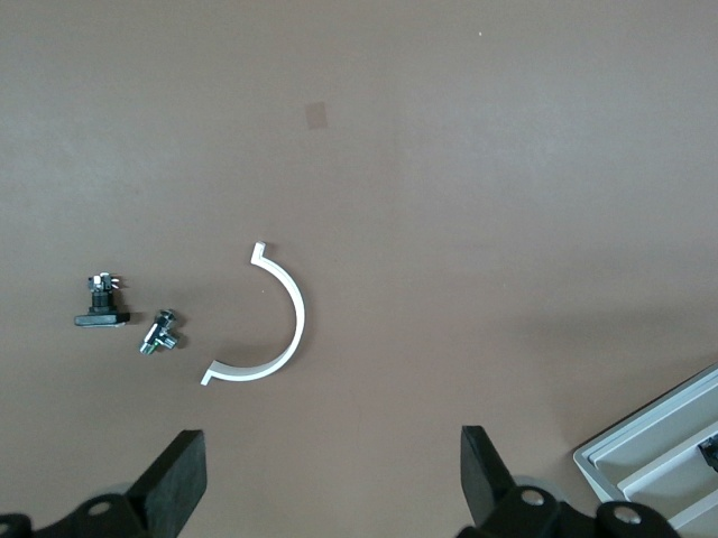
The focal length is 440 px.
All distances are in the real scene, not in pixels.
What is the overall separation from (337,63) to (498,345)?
1.332 feet

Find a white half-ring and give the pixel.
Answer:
[300,318]

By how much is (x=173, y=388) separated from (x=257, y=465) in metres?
0.15

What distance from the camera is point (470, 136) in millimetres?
527

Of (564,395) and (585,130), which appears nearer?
(585,130)

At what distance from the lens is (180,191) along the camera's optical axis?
0.53m

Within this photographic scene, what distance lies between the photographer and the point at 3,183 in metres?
0.52

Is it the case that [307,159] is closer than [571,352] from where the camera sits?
Yes

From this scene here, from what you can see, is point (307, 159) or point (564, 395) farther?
point (564, 395)

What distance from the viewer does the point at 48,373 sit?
555 millimetres

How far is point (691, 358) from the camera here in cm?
58.3

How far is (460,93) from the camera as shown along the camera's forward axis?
0.52m

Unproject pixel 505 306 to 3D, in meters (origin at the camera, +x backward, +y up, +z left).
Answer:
(-0.563, -0.042, -0.185)

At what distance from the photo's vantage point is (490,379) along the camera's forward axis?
0.58 meters

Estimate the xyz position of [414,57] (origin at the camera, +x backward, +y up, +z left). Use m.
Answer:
(-0.510, 0.255, -0.061)

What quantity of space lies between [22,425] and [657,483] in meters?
0.80

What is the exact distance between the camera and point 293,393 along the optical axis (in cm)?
57.2

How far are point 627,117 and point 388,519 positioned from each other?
617 mm
